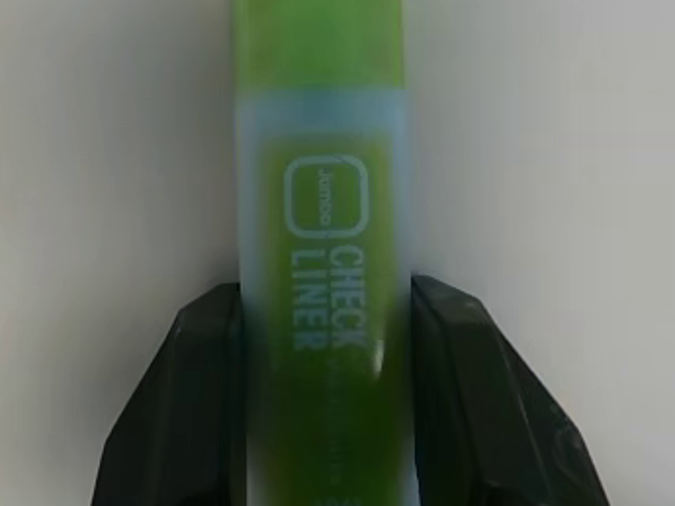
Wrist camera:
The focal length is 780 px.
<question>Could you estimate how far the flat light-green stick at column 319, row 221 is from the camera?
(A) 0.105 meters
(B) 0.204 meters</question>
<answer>A</answer>
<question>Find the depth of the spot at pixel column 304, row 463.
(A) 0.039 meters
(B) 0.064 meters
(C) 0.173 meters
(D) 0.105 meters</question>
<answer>D</answer>
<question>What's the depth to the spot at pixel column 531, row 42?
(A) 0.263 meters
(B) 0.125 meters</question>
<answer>B</answer>
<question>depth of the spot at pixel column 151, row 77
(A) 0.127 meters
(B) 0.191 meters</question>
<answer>A</answer>
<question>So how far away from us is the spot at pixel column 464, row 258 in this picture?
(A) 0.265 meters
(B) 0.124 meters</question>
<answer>B</answer>
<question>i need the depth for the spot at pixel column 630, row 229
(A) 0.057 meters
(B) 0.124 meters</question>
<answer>B</answer>
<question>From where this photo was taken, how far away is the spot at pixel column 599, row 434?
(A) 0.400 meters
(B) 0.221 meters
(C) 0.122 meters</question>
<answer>C</answer>
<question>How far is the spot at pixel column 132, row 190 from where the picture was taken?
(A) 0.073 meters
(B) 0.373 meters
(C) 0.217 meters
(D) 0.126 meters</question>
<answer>D</answer>
